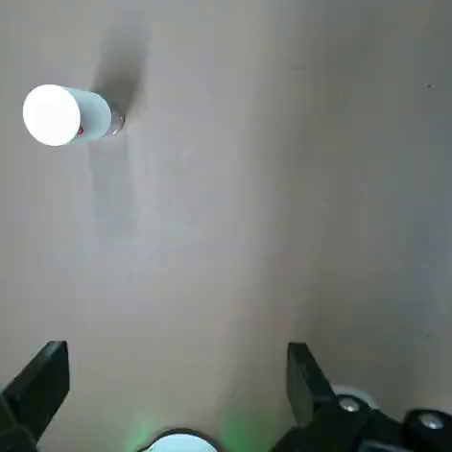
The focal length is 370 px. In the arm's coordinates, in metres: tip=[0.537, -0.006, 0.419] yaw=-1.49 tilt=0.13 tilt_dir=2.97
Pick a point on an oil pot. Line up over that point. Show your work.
Oil pot: pixel (66, 115)
Going straight down, the gripper lands at: (208, 191)
Offset right in the picture ≈ -0.137 m
Offset up in the picture ≈ 0.104 m
Picture right, in the arm's axes = (cos(yaw), sin(yaw)) = (cos(-1.49), sin(-1.49)) = (0.081, -0.997)
Picture up, in the arm's axes = (-sin(yaw), cos(yaw)) = (0.997, 0.081)
Move = offset right * picture right + offset up * picture up = -0.137 * (0.081, -0.997) + 0.104 * (0.997, 0.081) = (0.093, 0.145) m
Target = tip + move = (0.537, -0.006) + (0.093, 0.145) = (0.630, 0.139) m
Distance to move = sqrt(0.093^2 + 0.145^2) = 0.172 m
Lined up before moving (within 0.02 m)? 0.172 >= 0.02, so no
